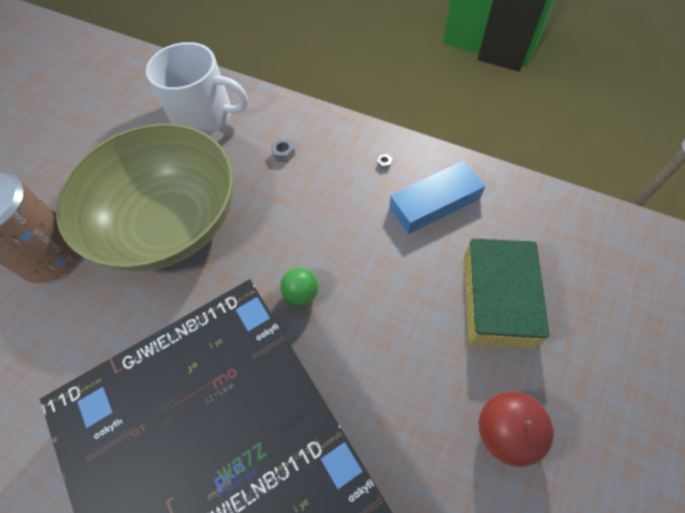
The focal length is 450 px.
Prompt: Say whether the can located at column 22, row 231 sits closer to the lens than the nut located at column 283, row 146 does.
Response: Yes

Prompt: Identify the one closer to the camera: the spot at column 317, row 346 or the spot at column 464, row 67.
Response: The spot at column 317, row 346

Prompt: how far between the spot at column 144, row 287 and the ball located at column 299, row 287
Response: 7.2 inches

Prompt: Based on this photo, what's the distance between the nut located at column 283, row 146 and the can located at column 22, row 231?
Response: 11.6 inches

